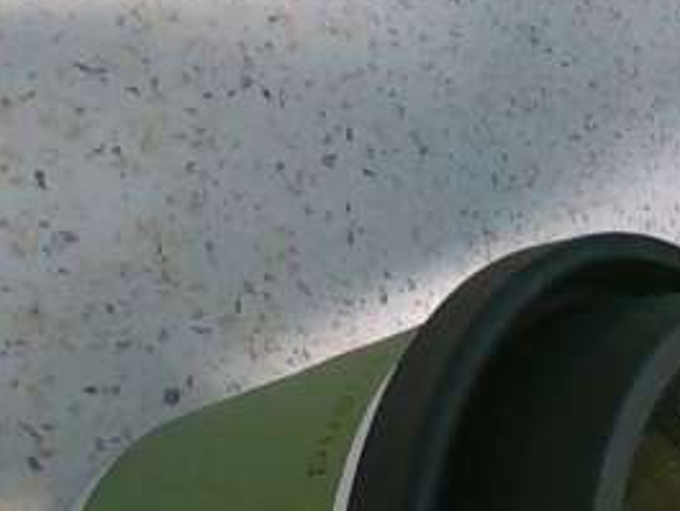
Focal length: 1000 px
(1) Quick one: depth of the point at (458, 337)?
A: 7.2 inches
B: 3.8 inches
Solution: B
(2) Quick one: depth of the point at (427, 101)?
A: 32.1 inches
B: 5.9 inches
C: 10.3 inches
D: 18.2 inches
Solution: C
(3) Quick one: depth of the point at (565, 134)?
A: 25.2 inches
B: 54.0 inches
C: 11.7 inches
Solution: C
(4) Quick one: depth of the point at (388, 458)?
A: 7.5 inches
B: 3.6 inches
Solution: B
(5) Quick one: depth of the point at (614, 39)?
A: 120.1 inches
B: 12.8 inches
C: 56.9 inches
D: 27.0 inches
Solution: B
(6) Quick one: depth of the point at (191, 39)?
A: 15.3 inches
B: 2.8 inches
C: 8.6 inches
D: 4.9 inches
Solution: C
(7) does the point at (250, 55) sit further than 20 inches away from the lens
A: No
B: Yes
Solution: A
